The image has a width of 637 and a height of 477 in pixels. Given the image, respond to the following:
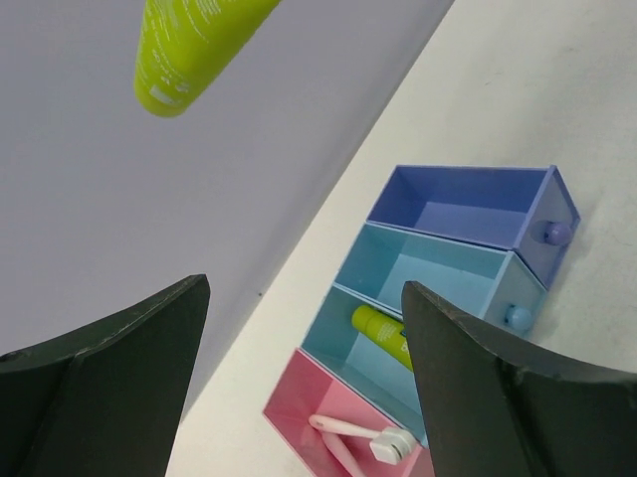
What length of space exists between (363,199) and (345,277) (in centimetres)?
17.6

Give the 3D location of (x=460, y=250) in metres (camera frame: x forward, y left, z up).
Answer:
(0.333, -0.123, -0.007)

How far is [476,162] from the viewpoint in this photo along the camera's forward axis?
44.5cm

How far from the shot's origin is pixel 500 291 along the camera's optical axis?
27.9cm

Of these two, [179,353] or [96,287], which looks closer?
[179,353]

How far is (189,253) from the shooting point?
1.827 feet

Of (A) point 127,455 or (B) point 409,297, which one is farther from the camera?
(B) point 409,297

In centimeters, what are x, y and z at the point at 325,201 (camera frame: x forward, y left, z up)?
(61.2, -1.5, 6.5)

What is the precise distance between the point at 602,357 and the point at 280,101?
1.576 feet

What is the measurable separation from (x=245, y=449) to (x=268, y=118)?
44.2cm

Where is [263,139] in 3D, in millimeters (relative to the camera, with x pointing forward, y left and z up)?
(568, 77, 150)

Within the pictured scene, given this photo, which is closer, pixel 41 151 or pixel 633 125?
pixel 633 125

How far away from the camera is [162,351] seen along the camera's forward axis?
0.108 m

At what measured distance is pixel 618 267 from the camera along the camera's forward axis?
298 mm

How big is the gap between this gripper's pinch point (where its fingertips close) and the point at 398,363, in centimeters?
26.9

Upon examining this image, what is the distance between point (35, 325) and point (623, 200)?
2.082 feet

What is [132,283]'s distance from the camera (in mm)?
526

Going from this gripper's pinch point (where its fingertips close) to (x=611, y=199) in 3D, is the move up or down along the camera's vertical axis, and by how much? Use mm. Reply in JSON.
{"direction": "up", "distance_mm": 54}

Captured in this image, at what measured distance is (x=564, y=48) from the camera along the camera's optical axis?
43.4 cm

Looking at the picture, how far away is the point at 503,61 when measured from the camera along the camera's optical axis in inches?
19.35

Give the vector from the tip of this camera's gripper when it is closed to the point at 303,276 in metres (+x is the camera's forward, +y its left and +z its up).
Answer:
(0.413, 0.014, -0.031)

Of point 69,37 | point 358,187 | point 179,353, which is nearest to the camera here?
point 179,353

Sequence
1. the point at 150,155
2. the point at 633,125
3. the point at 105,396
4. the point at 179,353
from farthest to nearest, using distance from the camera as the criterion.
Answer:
1. the point at 150,155
2. the point at 633,125
3. the point at 179,353
4. the point at 105,396

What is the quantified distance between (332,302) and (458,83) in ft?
1.158

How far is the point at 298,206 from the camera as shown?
2.076 feet

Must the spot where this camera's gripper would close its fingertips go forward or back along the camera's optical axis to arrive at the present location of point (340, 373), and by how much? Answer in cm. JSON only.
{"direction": "forward", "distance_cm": 21.3}

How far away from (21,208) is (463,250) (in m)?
0.469
